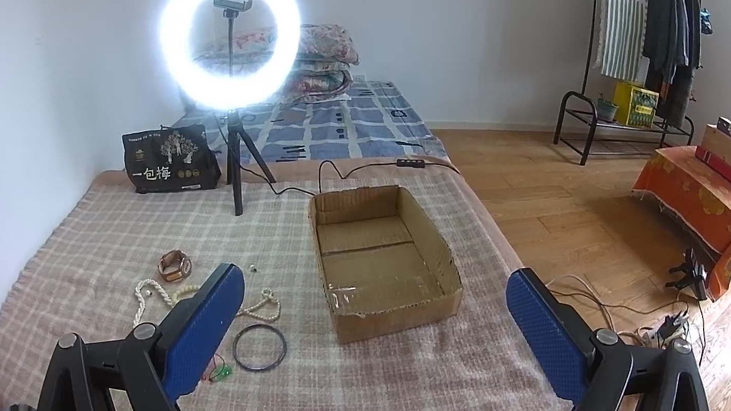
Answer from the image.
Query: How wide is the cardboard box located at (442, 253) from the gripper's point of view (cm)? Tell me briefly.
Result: The cardboard box located at (442, 253) measures 18.7 cm across.
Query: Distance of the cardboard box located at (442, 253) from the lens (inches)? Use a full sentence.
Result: Seen from the camera, the cardboard box located at (442, 253) lies at a depth of 16.9 in.
